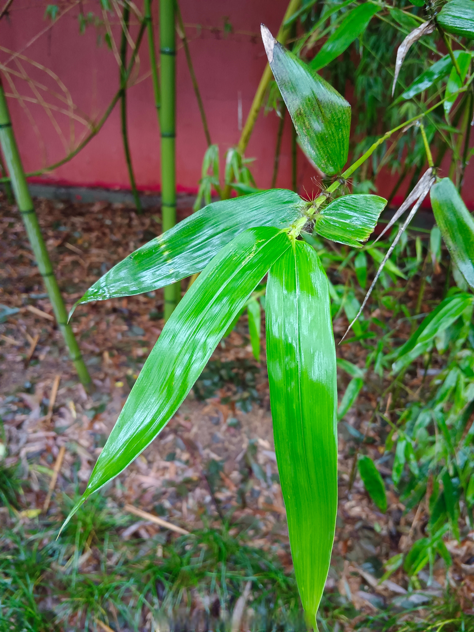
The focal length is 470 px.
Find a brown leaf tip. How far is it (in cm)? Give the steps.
Location: (268, 42)
Edges: (263, 24), (272, 61)
Apparent span = √((272 - 263)² + (61 - 24)²) = 38 px
Physical span ≈ 2.0 cm
Distance from the camera = focal length × physical span / apparent span = 470 × 2.0 / 38 = 24.7 cm
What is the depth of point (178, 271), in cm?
25.9
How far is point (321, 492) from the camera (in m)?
0.215
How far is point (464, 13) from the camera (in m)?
0.247
